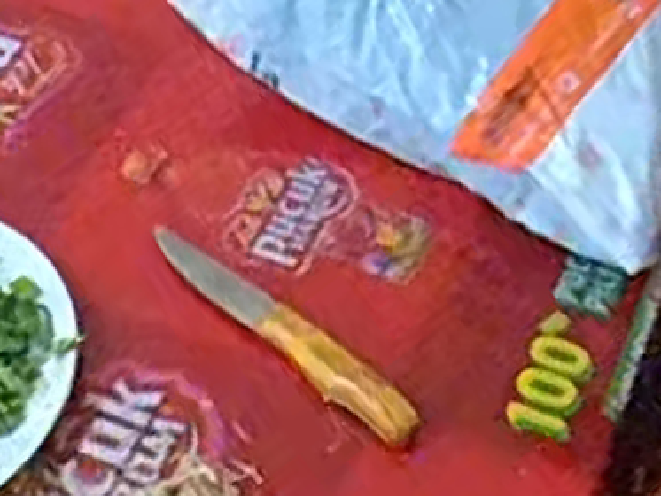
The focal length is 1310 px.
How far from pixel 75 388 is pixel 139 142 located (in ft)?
0.64

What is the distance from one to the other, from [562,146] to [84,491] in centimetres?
32.8

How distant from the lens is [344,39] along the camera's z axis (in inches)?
31.14

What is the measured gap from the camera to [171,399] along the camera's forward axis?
0.71 meters

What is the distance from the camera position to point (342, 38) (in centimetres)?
79.1

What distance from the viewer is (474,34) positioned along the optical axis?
2.552ft

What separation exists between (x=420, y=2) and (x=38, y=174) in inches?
10.17

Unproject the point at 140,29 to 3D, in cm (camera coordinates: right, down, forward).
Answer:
(-13.3, -15.3, 91.9)

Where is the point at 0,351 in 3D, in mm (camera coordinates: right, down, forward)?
(-178, 56, 697)

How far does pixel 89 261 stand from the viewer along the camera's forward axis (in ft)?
2.50

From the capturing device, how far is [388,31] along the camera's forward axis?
0.78 meters

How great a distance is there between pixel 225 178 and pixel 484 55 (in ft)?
0.57

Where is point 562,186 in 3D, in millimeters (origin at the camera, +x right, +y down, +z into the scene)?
(130, -34, 752)

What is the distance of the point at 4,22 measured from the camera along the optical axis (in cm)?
90.1

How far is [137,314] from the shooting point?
29.47 inches

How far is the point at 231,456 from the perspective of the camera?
69.2 centimetres
